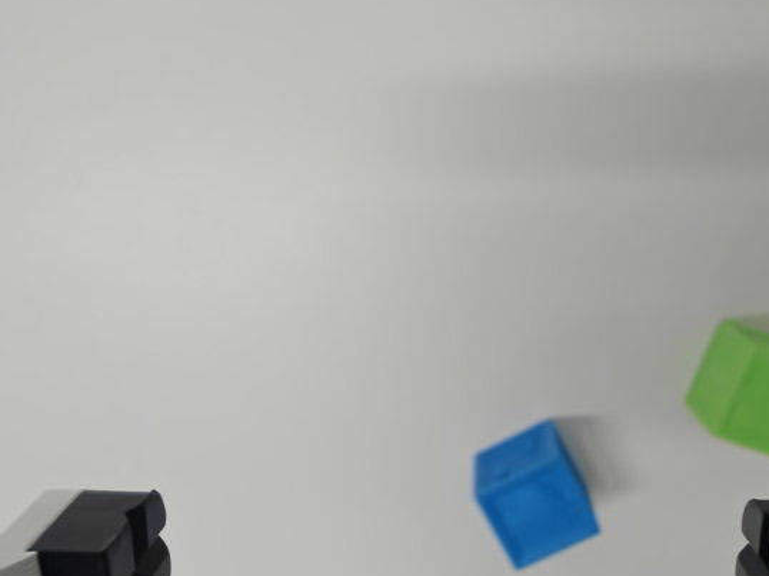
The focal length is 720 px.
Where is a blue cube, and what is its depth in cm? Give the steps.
Position in the image: (532, 492)
Edges: (506, 441), (559, 550)
Apparent span = sqrt((559 - 506)^2 + (550 - 441)^2) = 121 px
Real span: about 7.1 cm
Distance from the camera = focal length * real span / apparent span = 720 * 7.1 / 121 = 42.2 cm
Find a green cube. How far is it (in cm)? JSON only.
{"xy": [763, 393], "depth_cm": 38.7}
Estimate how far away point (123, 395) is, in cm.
44.8
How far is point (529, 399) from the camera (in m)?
0.445
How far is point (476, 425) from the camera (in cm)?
44.9
